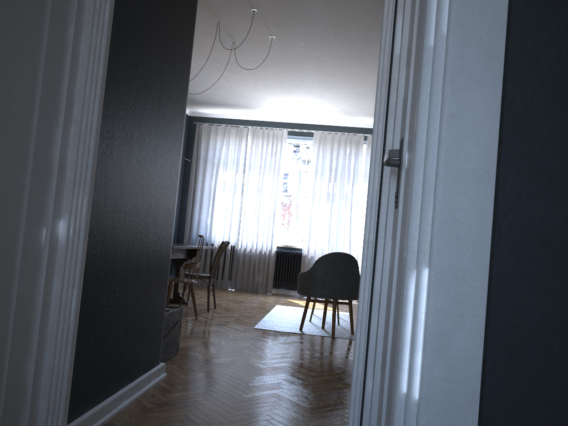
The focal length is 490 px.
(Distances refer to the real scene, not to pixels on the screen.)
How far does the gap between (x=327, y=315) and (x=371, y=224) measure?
4.66 meters

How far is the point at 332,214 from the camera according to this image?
8124 mm

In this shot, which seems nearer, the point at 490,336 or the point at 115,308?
the point at 490,336

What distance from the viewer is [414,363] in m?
0.66

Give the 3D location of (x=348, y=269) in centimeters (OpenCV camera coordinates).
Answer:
(61, 47, 471)

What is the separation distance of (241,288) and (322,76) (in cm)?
377

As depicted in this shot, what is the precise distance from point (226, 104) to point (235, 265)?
265 cm

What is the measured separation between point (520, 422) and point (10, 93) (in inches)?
58.6

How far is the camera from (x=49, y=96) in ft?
5.23

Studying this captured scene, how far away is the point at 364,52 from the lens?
5365 mm

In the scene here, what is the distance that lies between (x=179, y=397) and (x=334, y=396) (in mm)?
867

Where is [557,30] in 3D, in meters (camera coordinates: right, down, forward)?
(0.38, -0.26, 0.68)

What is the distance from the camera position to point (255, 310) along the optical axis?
5985 mm

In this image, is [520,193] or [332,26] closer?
[520,193]

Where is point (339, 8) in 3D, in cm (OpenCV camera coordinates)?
(50, -192, 444)

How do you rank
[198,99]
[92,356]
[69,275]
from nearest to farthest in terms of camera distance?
[69,275] < [92,356] < [198,99]

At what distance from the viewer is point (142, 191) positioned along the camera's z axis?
2.37 meters

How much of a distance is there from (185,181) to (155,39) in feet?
20.9

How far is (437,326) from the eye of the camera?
2.11ft

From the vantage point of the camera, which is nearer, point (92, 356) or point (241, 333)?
point (92, 356)

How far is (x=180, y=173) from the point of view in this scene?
336 inches

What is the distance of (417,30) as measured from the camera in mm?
1410

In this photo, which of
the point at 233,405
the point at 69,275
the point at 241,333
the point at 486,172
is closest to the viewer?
the point at 486,172
